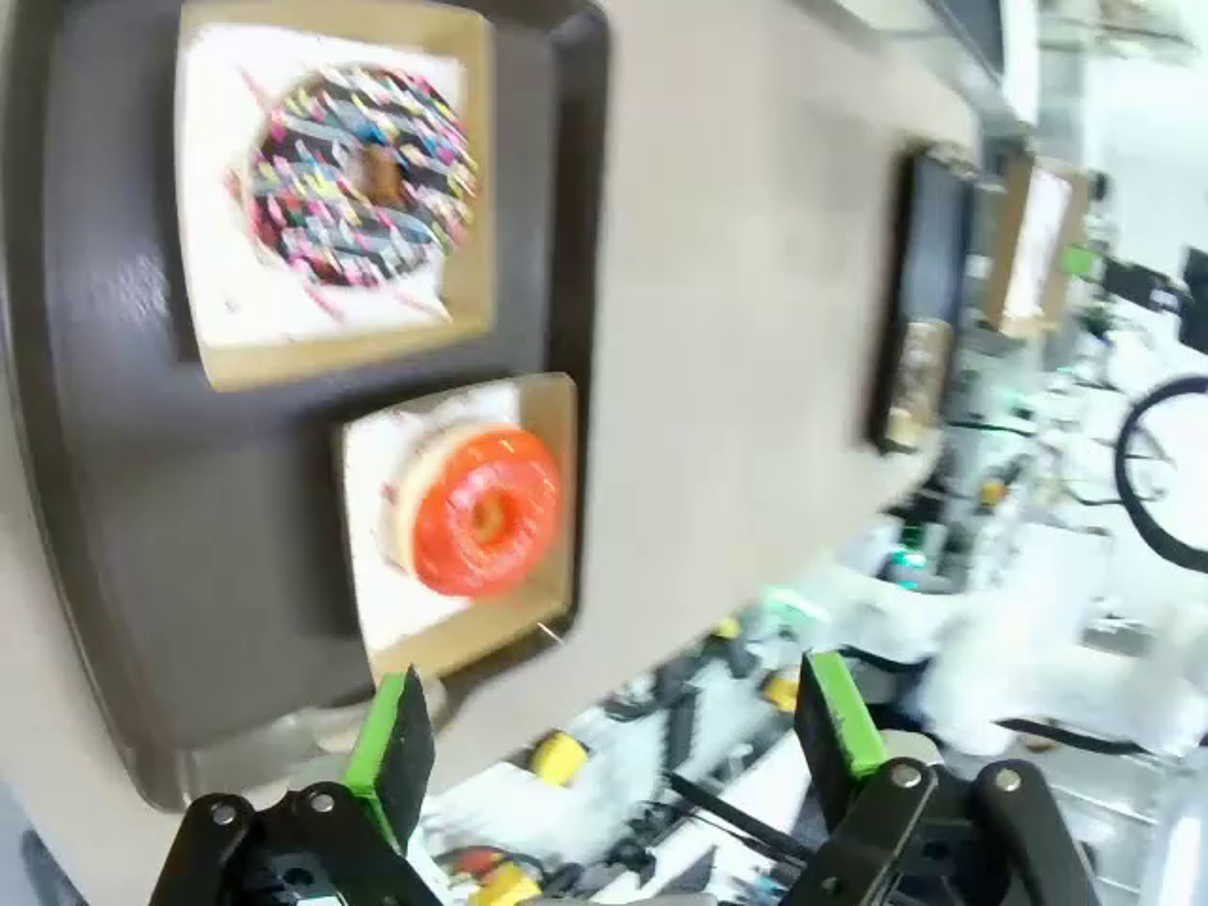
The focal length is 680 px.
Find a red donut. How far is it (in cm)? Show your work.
Location: (480, 495)
Edge pixels: (477, 425), (477, 595)
Size in pixels = 595 − 425 = 170 px
Real size ≈ 8.9 cm
Distance from the camera = focal length × real size ÷ size in pixels = 680 × 8.9 ÷ 170 = 35.6 cm
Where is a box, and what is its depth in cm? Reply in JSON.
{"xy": [459, 631], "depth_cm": 36.9}
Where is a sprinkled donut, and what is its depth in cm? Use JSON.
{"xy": [363, 184], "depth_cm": 23.3}
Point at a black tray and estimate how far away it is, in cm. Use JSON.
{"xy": [185, 499], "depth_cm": 25.5}
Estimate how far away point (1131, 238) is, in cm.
303.6
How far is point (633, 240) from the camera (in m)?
0.406
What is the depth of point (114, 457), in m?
0.226
